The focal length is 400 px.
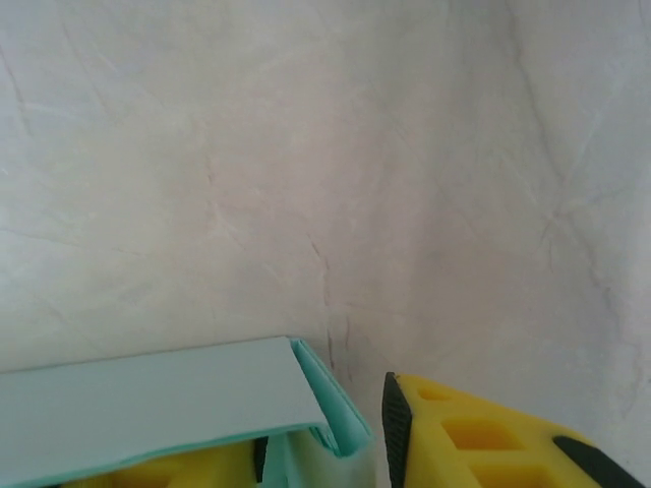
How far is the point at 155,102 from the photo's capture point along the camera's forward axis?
8.0cm

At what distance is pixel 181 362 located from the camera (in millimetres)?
85

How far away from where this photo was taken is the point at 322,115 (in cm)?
8.8

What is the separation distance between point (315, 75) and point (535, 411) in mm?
114

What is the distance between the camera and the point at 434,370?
0.108 meters

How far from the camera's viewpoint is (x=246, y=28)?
8.1cm

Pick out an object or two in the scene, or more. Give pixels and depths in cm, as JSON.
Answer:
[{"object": "box", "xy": [153, 402], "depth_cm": 7.1}]

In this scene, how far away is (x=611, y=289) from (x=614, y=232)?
1.7cm

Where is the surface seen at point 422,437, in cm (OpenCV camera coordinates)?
(1.6, 3.0, 6.3)

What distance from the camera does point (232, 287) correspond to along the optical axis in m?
0.090

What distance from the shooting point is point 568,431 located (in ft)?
0.211

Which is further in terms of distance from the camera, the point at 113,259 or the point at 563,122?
the point at 563,122

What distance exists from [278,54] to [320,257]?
0.045 m

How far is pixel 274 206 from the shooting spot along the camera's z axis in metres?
0.089

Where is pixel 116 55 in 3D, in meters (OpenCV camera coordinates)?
(-0.040, -0.037, 0.077)

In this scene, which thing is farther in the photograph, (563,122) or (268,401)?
(563,122)

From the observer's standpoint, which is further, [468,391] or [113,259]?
[468,391]

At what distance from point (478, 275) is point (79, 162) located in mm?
96
